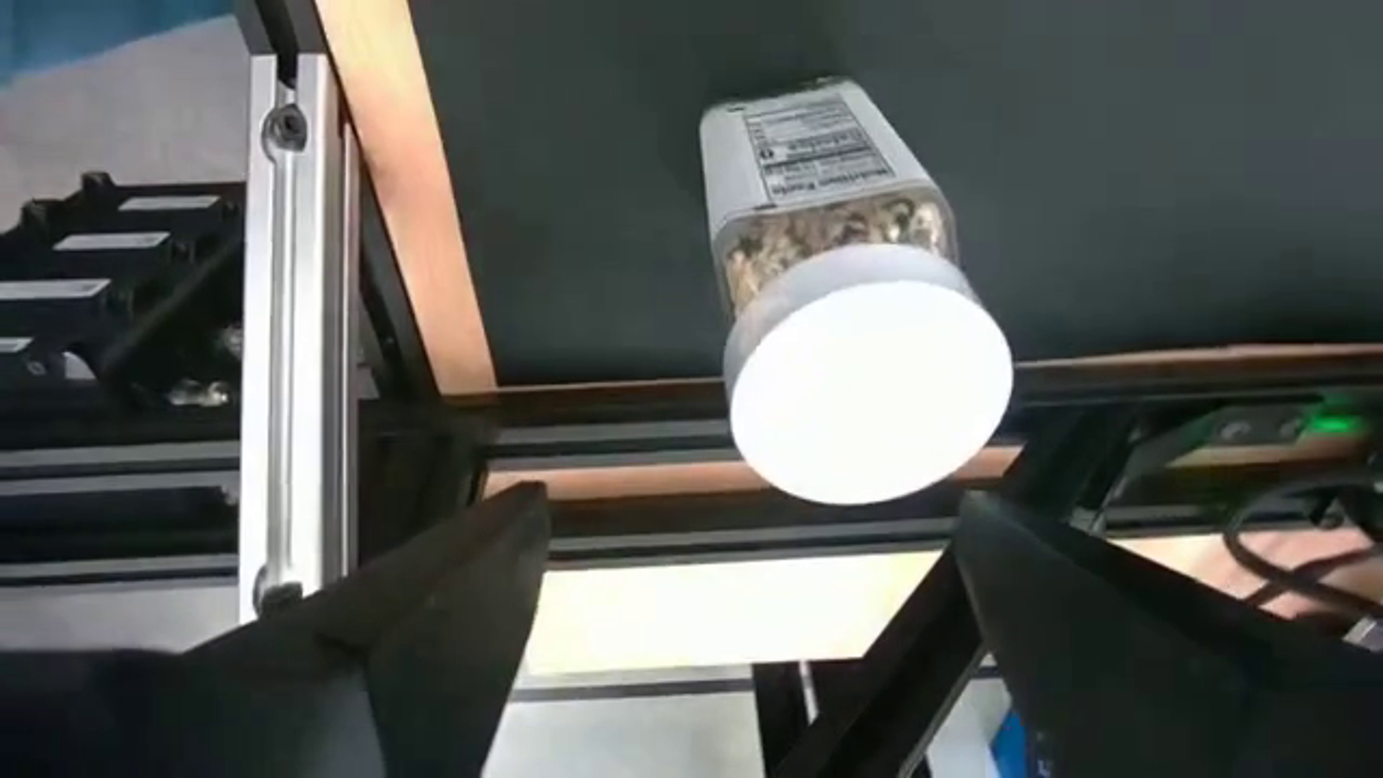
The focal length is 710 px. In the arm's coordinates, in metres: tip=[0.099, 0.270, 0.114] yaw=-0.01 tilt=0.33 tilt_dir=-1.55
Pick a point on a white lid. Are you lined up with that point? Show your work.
White lid: pixel (869, 400)
Going straight down, the gripper lands at: (758, 469)
Offset right in the image ≈ 0.017 m
Offset up in the image ≈ 0.012 m
Image right, in the arm's axes = (cos(yaw), sin(yaw)) = (cos(-0.01), sin(-0.01)) = (1.000, -0.010)
Image up, in the arm's axes = (-sin(yaw), cos(yaw)) = (0.010, 1.000)
Move = offset right × image right + offset up × image up = 0.017 × (1.000, -0.010) + 0.012 × (0.010, 1.000) = (0.017, 0.012) m
New position = tip + move = (0.099, 0.270) + (0.017, 0.012) = (0.116, 0.282) m
Length of the move = √(0.017² + 0.012²) = 0.021 m
Lined up (within 0.02 m)? 0.021 ≥ 0.02, so no
